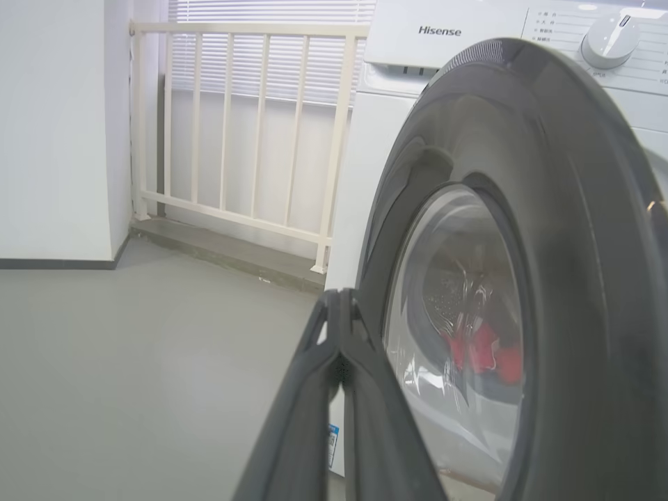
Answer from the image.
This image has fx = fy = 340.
> Along the viewing direction, how far away is the point at (234, 460), in cm? Reply in plain English.
It's 69cm away.
> How far back from the lens is the point at (268, 136), in cm? Reply in plain English.
About 124cm.
> does the point at (268, 176) exceed 53cm in distance from the camera
Return a boolean.
True
> Please report the distance between the lens and the point at (222, 149). I need it in cm. Reply in plain English.
About 132cm.
> camera to the point at (14, 483) distance pls
I need it in cm. Reply in plain English.
Around 57cm.
